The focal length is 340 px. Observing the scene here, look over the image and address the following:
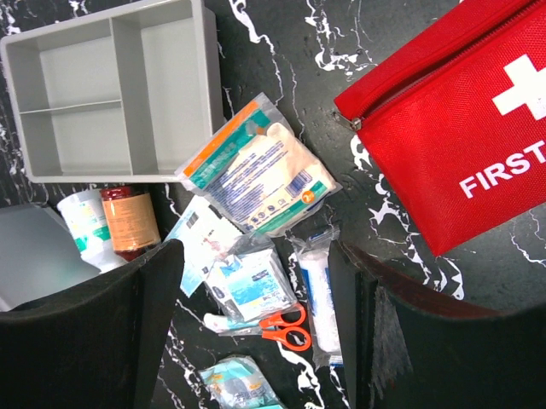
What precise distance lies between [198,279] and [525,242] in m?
0.277

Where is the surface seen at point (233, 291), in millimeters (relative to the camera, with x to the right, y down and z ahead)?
(-36, 76, 304)

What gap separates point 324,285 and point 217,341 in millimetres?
156

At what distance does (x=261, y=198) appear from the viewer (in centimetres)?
26.8

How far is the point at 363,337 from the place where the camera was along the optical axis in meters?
0.097

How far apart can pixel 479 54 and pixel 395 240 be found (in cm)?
13.5

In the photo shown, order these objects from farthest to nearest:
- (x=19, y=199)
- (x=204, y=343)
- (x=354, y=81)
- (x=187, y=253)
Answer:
1. (x=19, y=199)
2. (x=204, y=343)
3. (x=187, y=253)
4. (x=354, y=81)

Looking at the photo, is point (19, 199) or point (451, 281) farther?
point (19, 199)

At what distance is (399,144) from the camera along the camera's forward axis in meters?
0.227

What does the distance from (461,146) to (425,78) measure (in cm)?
4.9

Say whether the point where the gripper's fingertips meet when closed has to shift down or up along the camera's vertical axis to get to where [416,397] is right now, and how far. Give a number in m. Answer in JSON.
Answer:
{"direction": "down", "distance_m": 0.023}

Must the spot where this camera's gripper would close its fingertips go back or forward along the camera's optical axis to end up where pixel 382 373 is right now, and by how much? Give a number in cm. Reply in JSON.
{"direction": "back", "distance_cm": 6.7}

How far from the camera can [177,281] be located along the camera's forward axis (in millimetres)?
135

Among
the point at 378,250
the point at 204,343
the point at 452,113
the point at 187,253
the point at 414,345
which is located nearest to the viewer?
the point at 414,345

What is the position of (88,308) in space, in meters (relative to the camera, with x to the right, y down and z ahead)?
(-0.040, 0.022, 0.071)

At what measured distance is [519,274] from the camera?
0.233 metres

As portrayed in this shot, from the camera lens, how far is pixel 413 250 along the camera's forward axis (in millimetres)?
257

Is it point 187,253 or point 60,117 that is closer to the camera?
point 187,253

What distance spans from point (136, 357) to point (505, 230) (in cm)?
24.4

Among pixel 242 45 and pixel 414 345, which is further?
pixel 242 45

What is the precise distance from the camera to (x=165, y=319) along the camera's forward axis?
119 millimetres

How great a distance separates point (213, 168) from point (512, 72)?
0.669 feet

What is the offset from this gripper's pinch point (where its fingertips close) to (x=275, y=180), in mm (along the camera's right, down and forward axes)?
(9, -38, 109)

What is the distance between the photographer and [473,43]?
203 mm

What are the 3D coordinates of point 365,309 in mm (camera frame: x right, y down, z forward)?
(26, 29, 95)

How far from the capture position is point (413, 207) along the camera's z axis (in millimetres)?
238

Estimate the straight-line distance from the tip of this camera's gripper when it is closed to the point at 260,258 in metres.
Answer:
0.147
